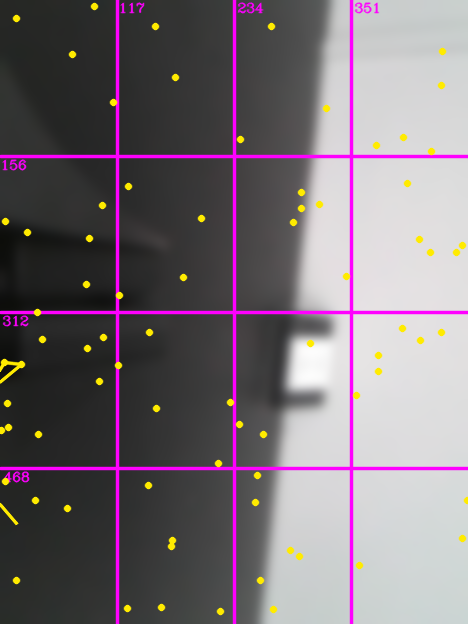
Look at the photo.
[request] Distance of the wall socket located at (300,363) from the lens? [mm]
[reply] 743 millimeters
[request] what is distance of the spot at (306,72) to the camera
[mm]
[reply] 712 millimeters
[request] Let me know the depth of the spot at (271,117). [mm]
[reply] 618 millimeters
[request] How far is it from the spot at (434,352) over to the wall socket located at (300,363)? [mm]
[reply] 201 millimeters
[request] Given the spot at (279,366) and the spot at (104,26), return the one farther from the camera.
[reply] The spot at (279,366)
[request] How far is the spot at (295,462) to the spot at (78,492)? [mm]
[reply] 510 millimeters
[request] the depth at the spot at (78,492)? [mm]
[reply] 369 millimeters
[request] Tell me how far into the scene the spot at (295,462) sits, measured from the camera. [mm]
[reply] 820 millimeters
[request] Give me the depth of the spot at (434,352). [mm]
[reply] 732 millimeters
